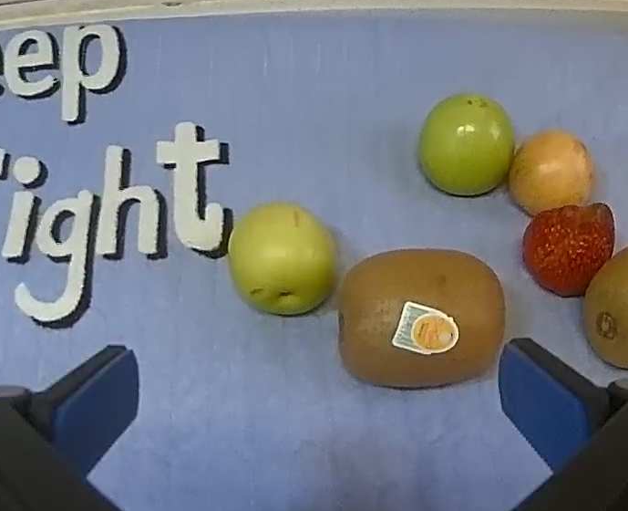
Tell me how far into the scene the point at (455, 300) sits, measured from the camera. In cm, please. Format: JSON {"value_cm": 24.4}
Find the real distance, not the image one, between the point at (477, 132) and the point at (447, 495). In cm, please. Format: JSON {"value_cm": 17.1}
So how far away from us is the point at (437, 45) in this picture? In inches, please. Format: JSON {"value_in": 15.9}
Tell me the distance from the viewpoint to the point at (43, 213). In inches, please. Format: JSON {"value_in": 13.0}
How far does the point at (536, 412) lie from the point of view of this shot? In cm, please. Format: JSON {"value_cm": 12.2}
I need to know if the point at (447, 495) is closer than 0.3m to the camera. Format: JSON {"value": true}
